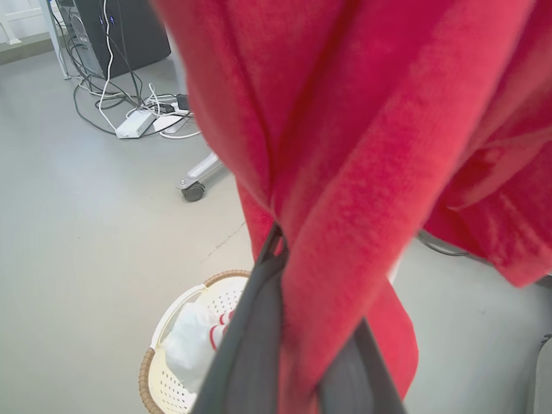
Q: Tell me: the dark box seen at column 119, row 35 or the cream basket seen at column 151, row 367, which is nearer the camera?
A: The cream basket.
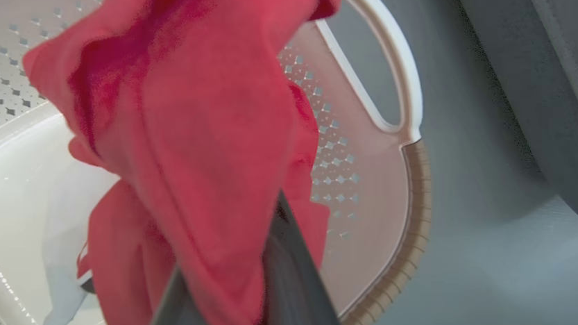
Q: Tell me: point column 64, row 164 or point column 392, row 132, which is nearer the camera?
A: Point column 392, row 132.
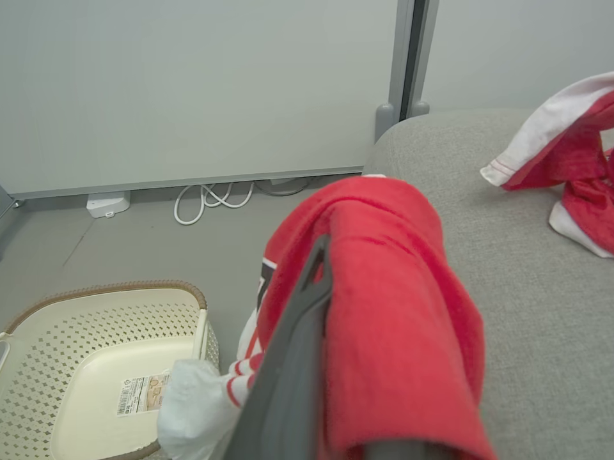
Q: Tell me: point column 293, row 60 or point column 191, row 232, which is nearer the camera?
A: Point column 293, row 60.
